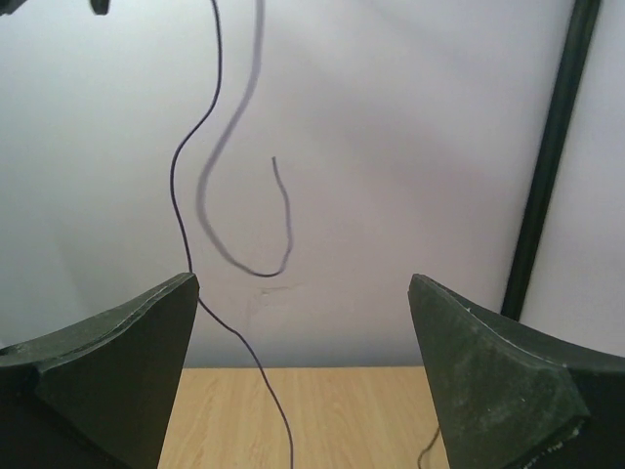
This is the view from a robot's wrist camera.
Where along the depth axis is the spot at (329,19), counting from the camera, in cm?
58.7 cm
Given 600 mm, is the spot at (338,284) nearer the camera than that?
no
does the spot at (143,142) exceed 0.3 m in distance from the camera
yes
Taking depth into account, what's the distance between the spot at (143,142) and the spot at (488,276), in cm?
69.1 cm
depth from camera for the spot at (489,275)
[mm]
769 mm
